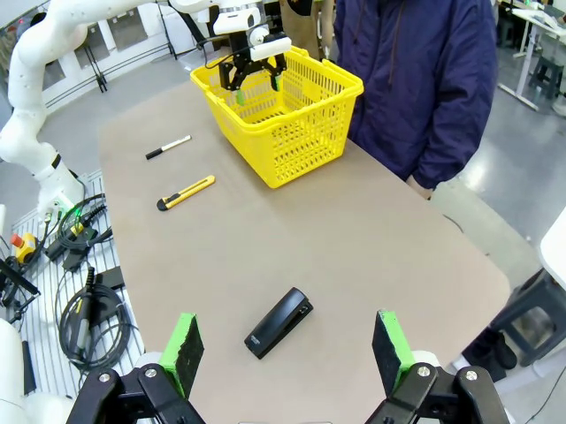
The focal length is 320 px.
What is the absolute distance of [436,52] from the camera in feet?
1.86

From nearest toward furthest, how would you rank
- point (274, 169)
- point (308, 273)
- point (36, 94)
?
point (308, 273), point (274, 169), point (36, 94)

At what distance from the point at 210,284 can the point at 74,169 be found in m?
2.53

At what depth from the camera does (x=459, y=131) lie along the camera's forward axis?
644 mm

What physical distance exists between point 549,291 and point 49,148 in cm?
178.2

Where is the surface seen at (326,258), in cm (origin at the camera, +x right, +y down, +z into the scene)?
(7.6, 6.8, 55.5)

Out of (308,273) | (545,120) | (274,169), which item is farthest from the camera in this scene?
(545,120)

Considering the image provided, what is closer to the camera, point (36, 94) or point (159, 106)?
point (36, 94)

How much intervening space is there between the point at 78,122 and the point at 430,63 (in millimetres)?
3561

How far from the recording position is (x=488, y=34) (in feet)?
1.60

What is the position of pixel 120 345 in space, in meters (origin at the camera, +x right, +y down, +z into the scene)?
(-0.368, 0.286, 0.624)

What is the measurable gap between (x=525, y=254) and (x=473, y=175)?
0.65 m

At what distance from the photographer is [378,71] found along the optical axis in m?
0.69

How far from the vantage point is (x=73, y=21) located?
1.730ft

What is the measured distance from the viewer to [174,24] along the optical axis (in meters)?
3.34

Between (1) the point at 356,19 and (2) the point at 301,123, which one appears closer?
(2) the point at 301,123

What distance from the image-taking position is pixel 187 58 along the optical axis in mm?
3473

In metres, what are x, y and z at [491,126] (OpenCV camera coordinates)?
(1.688, -0.754, 2.149)

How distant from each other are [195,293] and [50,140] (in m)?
3.45

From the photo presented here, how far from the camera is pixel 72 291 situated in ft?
2.41

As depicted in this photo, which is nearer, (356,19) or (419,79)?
(419,79)

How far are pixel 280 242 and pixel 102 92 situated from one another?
3.88 meters

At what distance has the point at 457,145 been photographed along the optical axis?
66.6 cm
